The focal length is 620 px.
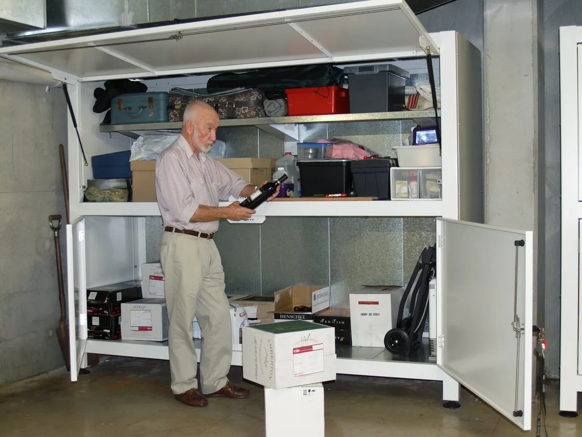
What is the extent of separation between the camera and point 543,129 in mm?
4207

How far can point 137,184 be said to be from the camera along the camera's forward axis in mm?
4699

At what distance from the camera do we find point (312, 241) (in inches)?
197

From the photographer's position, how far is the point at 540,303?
4.07m

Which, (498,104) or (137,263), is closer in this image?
(498,104)

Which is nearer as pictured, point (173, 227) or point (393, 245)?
point (173, 227)

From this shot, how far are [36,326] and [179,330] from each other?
1.43 meters

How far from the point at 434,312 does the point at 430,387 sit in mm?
657

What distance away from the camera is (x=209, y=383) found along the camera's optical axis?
405cm

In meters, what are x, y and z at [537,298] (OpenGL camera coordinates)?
(1.55, -0.50, -3.92)

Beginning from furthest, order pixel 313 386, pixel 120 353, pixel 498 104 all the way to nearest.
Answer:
1. pixel 120 353
2. pixel 498 104
3. pixel 313 386

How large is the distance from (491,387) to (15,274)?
338 centimetres

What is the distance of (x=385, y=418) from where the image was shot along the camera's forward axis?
3.69m

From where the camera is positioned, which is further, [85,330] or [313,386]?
[85,330]

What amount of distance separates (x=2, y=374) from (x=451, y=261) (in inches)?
127

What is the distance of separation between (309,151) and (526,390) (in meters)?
2.29

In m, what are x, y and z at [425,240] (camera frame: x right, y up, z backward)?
(1.02, -0.16, -4.69)

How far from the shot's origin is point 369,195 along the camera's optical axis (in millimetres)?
4109

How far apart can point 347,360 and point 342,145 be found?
1.46 metres

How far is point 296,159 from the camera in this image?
4.72 meters

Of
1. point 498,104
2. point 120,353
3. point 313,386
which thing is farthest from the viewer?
point 120,353

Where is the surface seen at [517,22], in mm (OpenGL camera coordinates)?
(1402, 1216, -3855)

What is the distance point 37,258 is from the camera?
474 cm
